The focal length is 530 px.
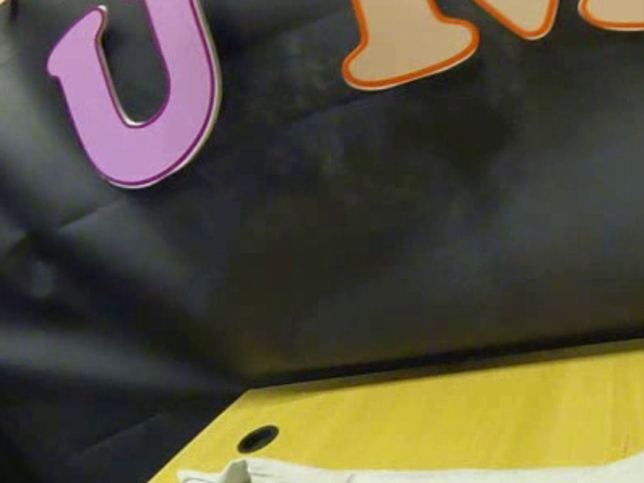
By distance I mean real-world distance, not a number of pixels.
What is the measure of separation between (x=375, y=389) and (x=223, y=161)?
287 mm

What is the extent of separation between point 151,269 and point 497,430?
0.389 m

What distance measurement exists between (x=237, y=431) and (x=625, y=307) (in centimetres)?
41.1

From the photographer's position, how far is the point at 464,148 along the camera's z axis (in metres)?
0.383

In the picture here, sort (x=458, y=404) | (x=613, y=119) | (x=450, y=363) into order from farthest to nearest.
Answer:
(x=450, y=363) > (x=458, y=404) > (x=613, y=119)

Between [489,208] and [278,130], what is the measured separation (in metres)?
0.191

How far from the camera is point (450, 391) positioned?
16.80 inches

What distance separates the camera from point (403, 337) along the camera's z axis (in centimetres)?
46.5

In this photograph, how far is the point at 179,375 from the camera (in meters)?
0.593

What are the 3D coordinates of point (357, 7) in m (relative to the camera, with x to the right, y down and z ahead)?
(0.006, -0.214, 0.379)

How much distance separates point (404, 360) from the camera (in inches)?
19.38

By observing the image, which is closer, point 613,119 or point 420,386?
point 613,119

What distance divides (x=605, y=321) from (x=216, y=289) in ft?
1.216

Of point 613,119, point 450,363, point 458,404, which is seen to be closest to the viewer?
point 613,119

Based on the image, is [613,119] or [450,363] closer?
[613,119]

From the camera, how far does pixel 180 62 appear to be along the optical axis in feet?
1.394

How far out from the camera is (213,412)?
59.9cm

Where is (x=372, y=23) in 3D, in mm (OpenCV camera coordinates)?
(19, -196, 379)

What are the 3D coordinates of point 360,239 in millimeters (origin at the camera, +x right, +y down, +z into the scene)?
(33, -2, 443)

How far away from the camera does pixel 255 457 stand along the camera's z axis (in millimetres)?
436

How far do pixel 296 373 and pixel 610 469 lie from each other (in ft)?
1.210

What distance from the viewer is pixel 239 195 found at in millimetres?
468
